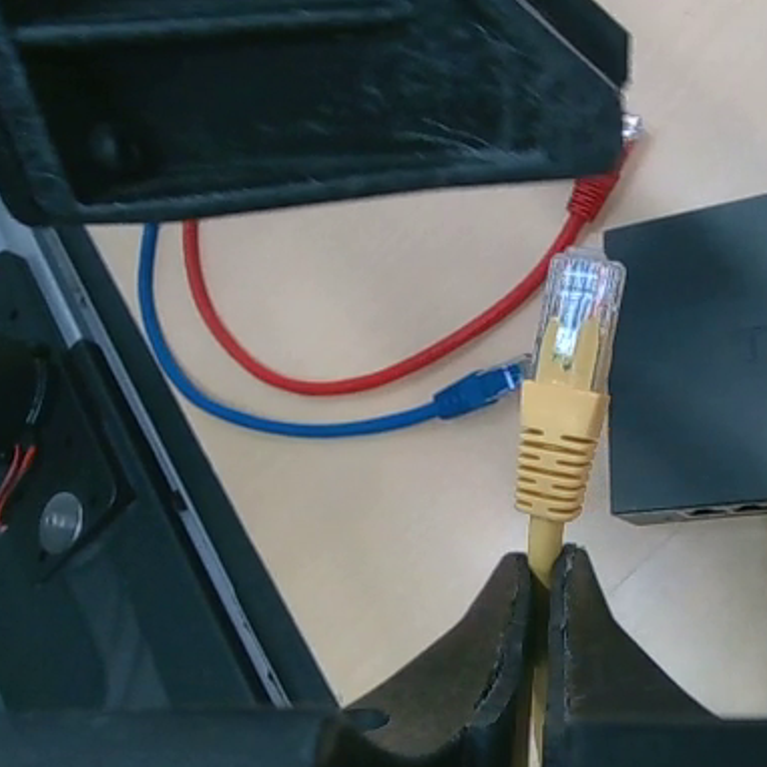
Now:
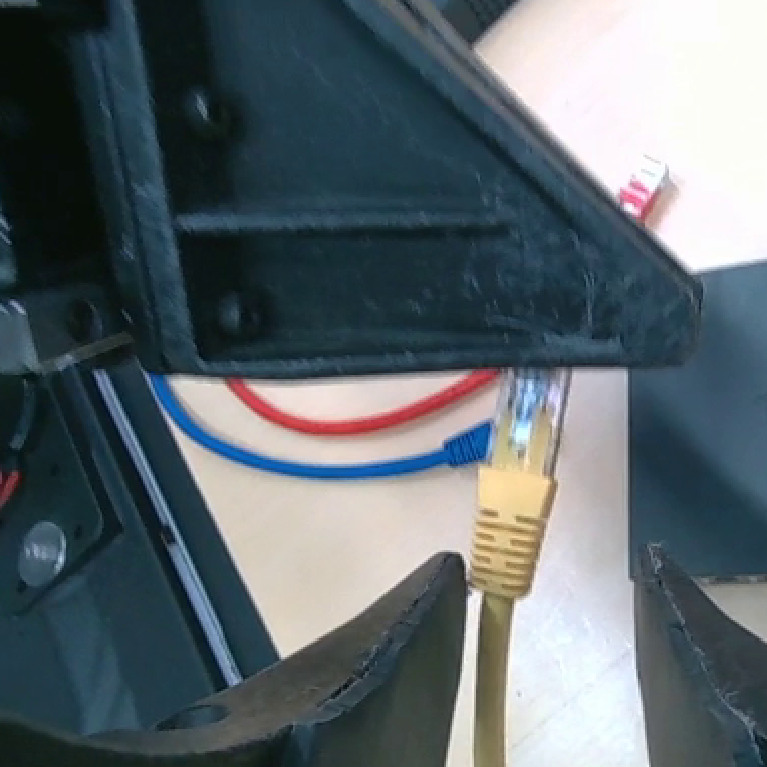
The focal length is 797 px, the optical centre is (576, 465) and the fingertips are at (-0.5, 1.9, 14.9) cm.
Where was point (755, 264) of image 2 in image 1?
[727, 204]
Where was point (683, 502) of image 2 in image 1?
[661, 441]
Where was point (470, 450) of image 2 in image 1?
[460, 402]
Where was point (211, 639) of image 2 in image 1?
[224, 598]
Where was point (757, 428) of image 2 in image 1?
[731, 364]
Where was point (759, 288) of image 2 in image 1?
[731, 228]
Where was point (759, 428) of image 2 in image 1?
[733, 364]
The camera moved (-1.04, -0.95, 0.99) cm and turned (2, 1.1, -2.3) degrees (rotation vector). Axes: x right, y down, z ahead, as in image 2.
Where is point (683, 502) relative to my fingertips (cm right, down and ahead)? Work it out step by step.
Match in image 1: (661, 441)
Lens distortion: small
Corrected for the turn = (661, 441) rotated by (-2, -1.1, 2.3) degrees = (646, 472)
Shift in x = 646 - 683 = -37 px
Pixels from centre = 646 - 576 = 70 px
Depth = (focal length × move right - pixels from centre × move ahead) / shift = (797 × (-1.04) - 70 × 0.99) / (-37) = (-828.88 - 69.3) / (-37) = -898.18 / (-37) = 24.3 cm
Right of the camera = (x - centre x) × depth / focal length = (683 - 576) × 24.3 / 797 = 3.3 cm
Down from the camera = (y - centre y) × depth / focal length = (502 - 465) × 24.3 / 797 = 1.1 cm
Offset = (right, down, depth) - fingertips = (3.3, 1.1, 24.3) - (-0.5, 1.9, 14.9) = (3.8, -0.8, 9.4) cm
Would closing now pinch that exact spot? no
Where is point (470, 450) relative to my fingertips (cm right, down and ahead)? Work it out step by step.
Match in image 1: (460, 402)
Lens distortion: small
Corrected for the turn = (460, 402) rotated by (-2, -1.1, 2.3) degrees = (447, 425)
Shift in y = 425 - 450 = -25 px
Pixels from centre = 425 - 465 = -40 px
Depth = (focal length × move down - pixels from centre × move ahead) / shift = (797 × (-0.95) - (-40) × 0.99) / (-25) = (-757.15 - (-39.6)) / (-25) = -717.55 / (-25) = 28.7 cm
Right of the camera = (x - centre x) × depth / focal length = (470 - 576) × 28.7 / 797 = -3.8 cm
Down from the camera = (y - centre y) × depth / focal length = (450 - 465) × 28.7 / 797 = -0.5 cm
Offset = (right, down, depth) - fingertips = (-3.8, -0.5, 28.7) - (-0.5, 1.9, 14.9) = (-3.3, -2.4, 13.8) cm
Would closing now pinch that exact spot? no
